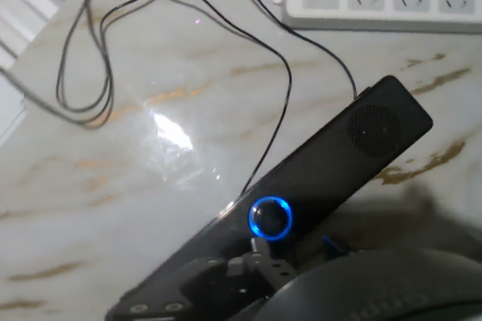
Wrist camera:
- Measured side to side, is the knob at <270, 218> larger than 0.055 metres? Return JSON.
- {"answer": false}
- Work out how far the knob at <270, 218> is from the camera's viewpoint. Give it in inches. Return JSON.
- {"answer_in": 13.1}
